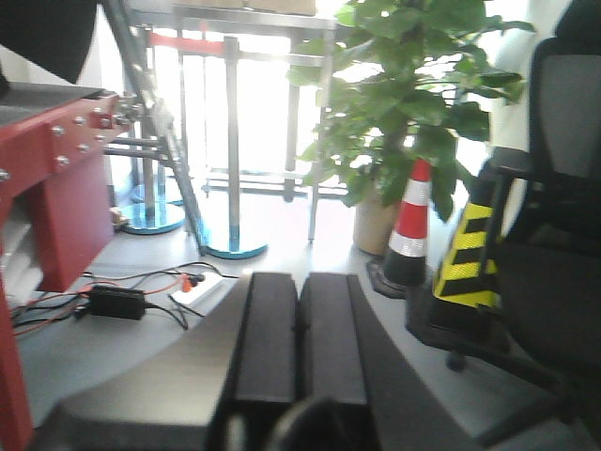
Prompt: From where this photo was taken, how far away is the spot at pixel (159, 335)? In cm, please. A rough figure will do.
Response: Close to 144 cm.

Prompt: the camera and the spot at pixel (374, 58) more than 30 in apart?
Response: yes

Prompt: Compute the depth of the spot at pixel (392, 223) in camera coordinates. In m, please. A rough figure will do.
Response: 1.89 m from the camera.

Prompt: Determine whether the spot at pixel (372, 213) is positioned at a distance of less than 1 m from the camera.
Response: no

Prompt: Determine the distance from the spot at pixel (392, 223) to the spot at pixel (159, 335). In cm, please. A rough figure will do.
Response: It comes to 100 cm.

